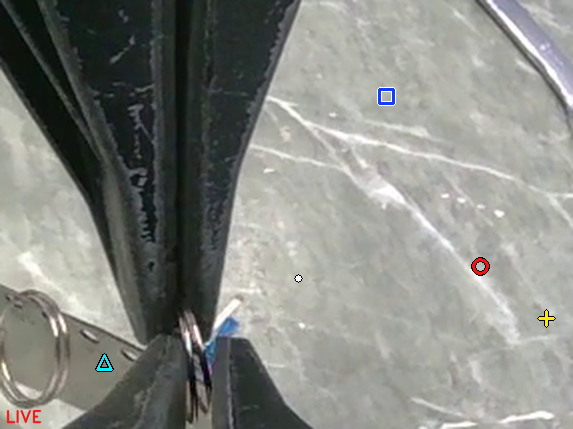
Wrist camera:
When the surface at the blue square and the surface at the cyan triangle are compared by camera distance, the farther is the surface at the blue square.
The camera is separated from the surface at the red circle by 16.4 inches.
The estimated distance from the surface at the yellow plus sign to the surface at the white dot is 4.9 inches.
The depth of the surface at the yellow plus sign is 16.4 inches.
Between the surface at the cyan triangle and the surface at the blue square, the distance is 7.9 inches.
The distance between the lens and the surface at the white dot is 14.9 inches.
